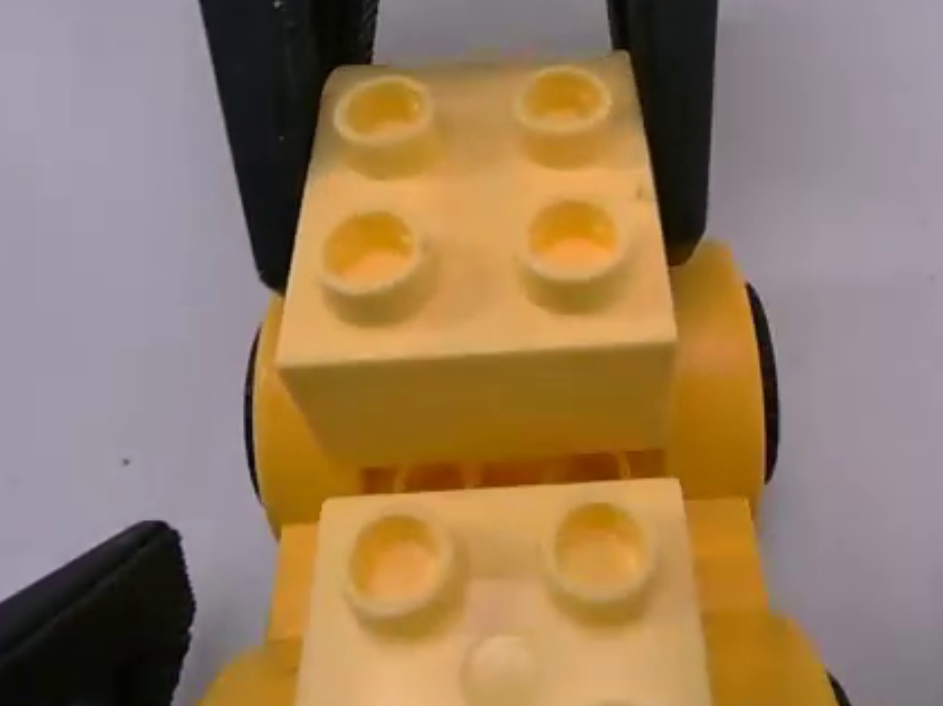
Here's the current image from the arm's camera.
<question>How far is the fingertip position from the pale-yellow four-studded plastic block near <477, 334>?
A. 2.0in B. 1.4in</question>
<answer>B. 1.4in</answer>
